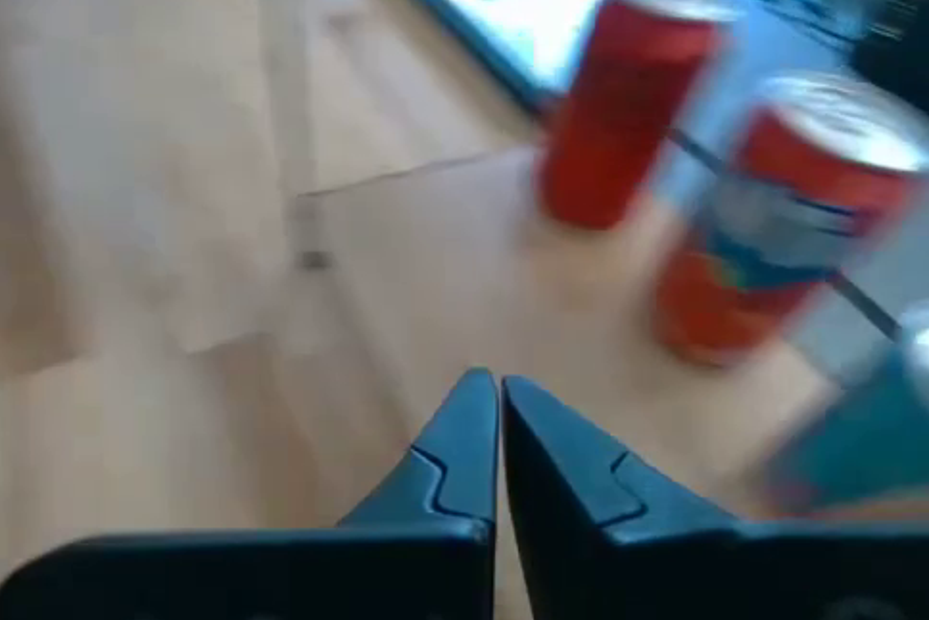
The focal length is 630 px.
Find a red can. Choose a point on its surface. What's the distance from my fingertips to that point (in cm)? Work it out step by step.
Where the fingertips would meet: at (513, 397), depth: about 10.9 cm
Red can: at (839, 154), depth: about 20.2 cm
Forward = object depth - fingertip depth = 20.2 - 10.9 = 9.3 cm
Right of the fingertips: about 11.6 cm
Down from the fingertips: about -6.3 cm
Straight-line distance = sqrt(forward^2 + right^2 + down^2) = sqrt(9.3^2 + 11.6^2 + (-6.3)^2) = 16.1 cm
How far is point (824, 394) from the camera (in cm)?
29.7
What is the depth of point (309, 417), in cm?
29.9
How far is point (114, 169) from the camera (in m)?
0.379
